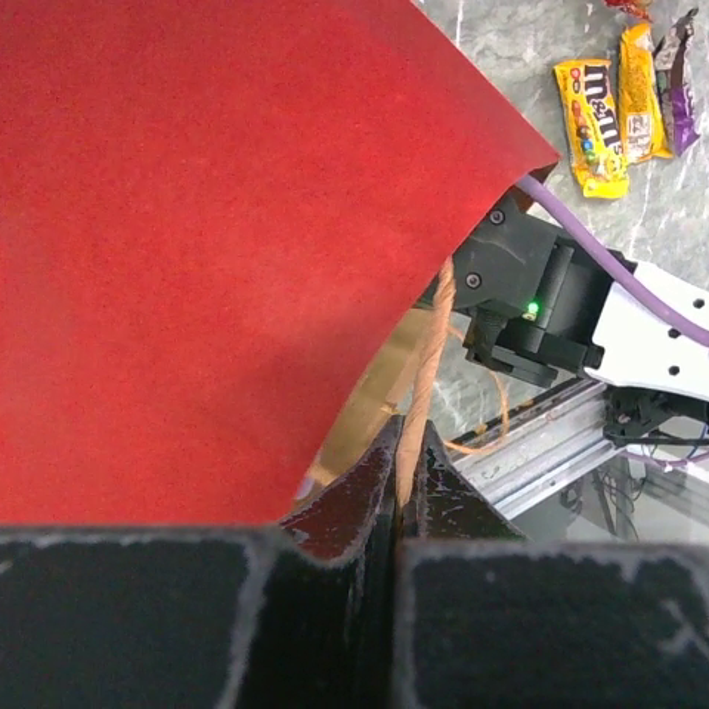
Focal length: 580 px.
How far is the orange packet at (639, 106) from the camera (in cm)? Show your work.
Real size ≈ 11.4 cm
Opposite edges: (626, 29), (648, 160)
Size in pixels = √((648 − 626)² + (160 − 29)²) = 133 px
Depth = focal length × real size ÷ size in pixels = 580 × 11.4 ÷ 133 = 49.7 cm
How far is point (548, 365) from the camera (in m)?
0.32
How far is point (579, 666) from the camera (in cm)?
3.0
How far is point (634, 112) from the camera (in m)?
0.51
